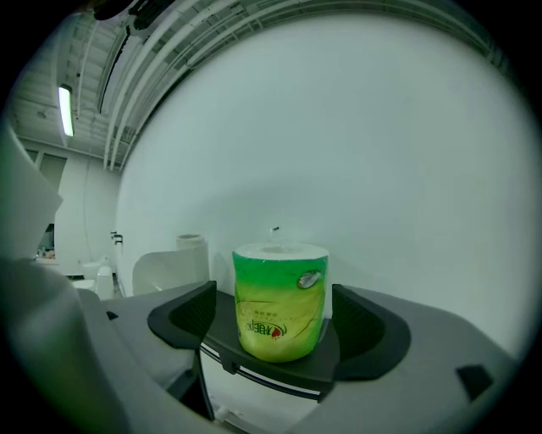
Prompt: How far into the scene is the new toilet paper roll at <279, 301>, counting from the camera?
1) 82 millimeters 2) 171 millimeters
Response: 1)

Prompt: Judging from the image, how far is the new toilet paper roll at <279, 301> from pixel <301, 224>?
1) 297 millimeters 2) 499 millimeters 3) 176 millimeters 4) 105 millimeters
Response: 4)

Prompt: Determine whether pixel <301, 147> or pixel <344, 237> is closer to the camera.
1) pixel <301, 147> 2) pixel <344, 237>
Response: 2)

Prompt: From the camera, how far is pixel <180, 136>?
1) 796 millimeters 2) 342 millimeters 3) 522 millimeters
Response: 2)

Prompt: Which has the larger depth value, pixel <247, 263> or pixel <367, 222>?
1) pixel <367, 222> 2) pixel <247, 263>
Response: 1)

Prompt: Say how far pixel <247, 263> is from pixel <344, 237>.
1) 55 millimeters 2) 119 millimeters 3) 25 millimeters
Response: 2)

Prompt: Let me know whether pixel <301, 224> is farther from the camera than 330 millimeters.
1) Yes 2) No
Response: 2)

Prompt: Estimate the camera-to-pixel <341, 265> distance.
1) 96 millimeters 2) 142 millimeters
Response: 2)

